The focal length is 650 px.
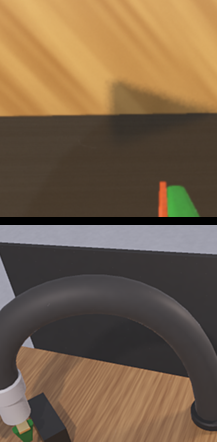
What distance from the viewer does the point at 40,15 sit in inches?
5.53

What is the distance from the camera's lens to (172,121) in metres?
0.15

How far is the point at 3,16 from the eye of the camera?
141mm

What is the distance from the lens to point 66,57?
0.15 m
